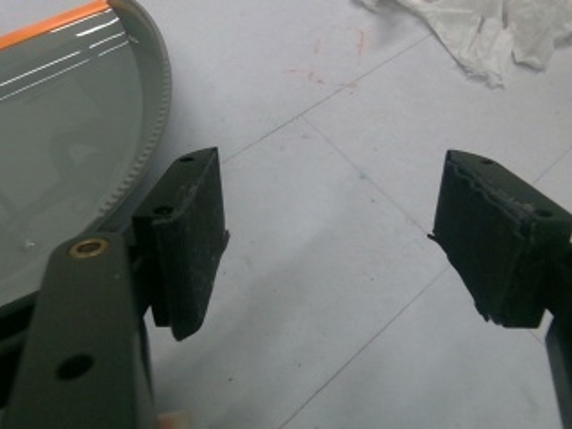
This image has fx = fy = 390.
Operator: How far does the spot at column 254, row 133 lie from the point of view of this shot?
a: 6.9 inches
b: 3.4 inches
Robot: a
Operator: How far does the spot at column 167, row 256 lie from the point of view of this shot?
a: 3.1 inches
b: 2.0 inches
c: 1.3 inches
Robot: a
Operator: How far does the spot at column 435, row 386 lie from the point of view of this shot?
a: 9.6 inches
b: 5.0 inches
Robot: b
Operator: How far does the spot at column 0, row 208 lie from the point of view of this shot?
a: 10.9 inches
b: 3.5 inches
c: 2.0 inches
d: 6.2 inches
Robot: d
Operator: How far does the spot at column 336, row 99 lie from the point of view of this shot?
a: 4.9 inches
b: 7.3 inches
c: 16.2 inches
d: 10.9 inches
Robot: b
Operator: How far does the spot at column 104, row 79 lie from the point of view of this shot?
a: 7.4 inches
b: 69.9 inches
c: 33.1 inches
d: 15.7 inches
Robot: a
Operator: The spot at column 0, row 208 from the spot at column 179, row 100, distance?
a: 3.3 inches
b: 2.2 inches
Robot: a
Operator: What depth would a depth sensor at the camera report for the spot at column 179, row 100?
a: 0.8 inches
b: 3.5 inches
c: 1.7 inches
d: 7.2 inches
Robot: d
